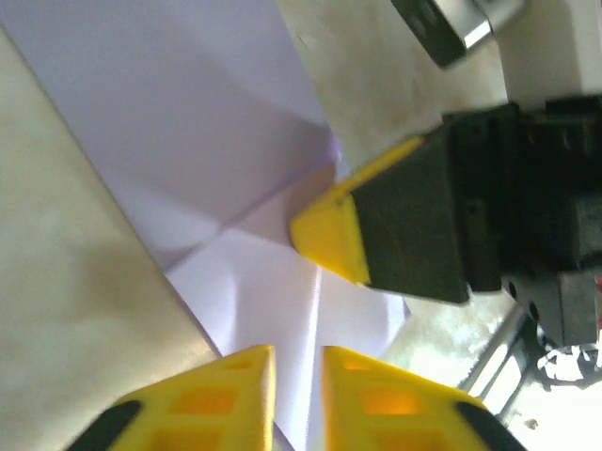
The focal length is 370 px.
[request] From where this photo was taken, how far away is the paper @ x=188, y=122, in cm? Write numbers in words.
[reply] Thirteen centimetres
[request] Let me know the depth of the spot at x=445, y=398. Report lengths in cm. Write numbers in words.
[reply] Six centimetres
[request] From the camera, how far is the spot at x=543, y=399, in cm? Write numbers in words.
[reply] Thirty centimetres
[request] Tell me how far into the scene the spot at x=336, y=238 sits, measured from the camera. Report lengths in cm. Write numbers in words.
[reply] Thirteen centimetres
